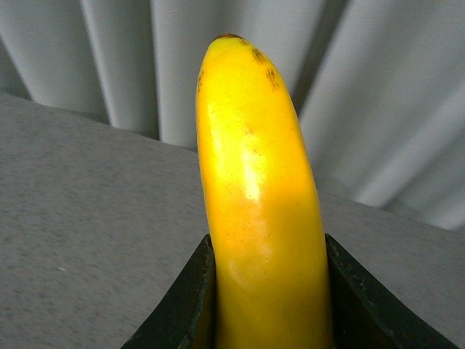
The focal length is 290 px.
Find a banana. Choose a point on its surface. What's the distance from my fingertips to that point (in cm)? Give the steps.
Where the fingertips would meet: pixel (255, 243), depth ≈ 10.0 cm
Banana: pixel (273, 299), depth ≈ 7.2 cm
Forward = object depth − fingertip depth = 7.2 − 10.0 = -2.8 cm
Right of the fingertips ≈ 0.2 cm
Down from the fingertips ≈ 0.8 cm
Total distance = √(forward² + right² + down²) = √((-2.8)² + 0.2² + 0.8²) = 2.9 cm
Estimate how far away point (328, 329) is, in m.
0.077
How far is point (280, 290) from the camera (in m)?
0.072
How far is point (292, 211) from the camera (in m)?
0.077
